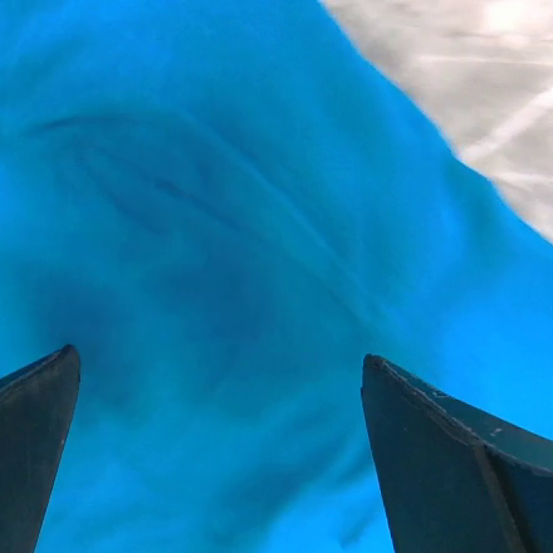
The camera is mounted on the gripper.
fingertips to the cloth seen at (182, 189) along approach axis = 0.036 metres
left or right the cloth seen at (182, 189) = left
